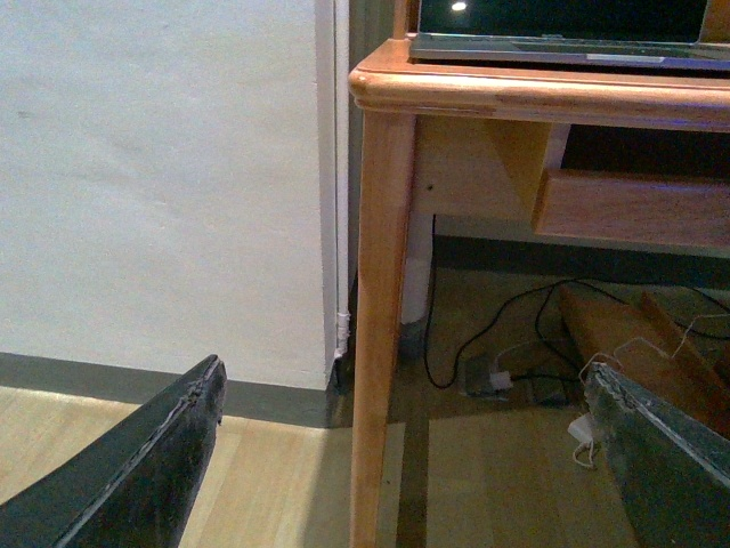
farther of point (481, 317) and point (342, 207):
Point (481, 317).
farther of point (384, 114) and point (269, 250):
Point (269, 250).
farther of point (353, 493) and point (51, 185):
Point (51, 185).
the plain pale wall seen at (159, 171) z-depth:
69.5 centimeters.
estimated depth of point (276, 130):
64.6 centimeters.
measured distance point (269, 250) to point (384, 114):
46.7 centimeters.
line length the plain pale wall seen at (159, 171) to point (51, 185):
19.0 centimeters.
